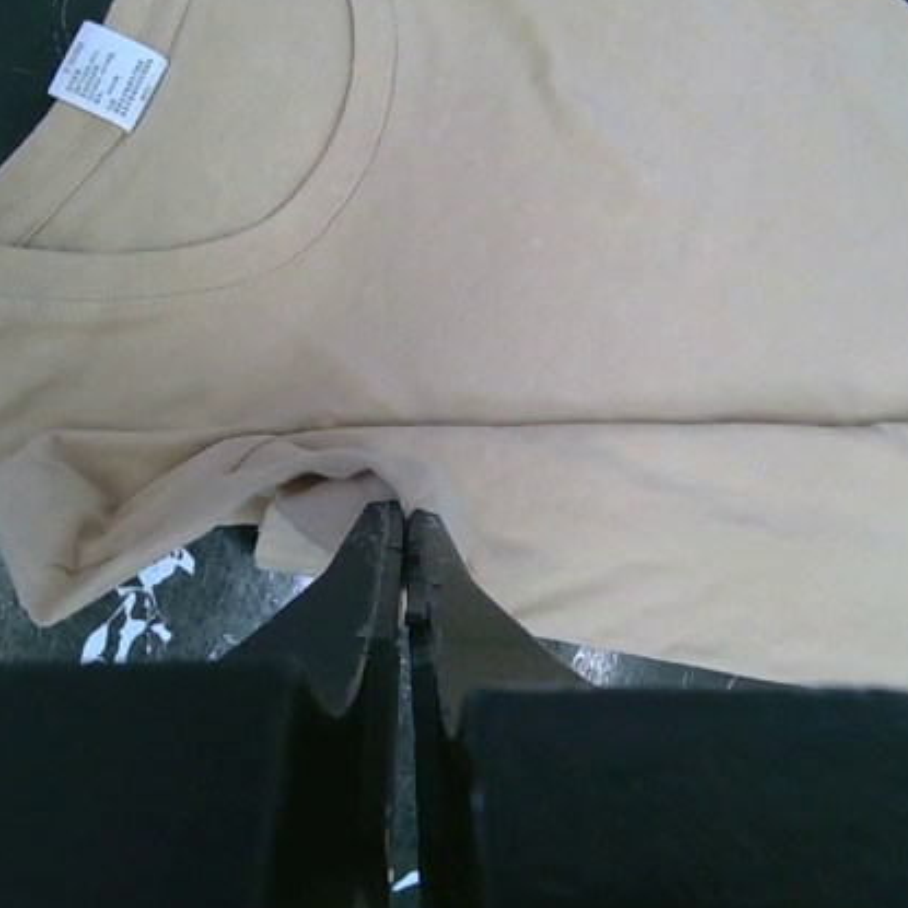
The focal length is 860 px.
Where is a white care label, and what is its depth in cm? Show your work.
Pixel: (106, 75)
Opposite edges: (66, 54), (150, 96)
Span in the image = √((150 − 66)² + (96 − 54)²) = 94 px
Actual span ≈ 3.1 cm
Depth = focal length × actual span ÷ span in the image = 860 × 3.1 ÷ 94 = 28.4 cm
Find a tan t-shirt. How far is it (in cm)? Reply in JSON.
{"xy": [578, 222], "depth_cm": 35.5}
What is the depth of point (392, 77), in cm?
33.1
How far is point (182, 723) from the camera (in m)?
0.033
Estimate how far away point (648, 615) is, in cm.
36.3
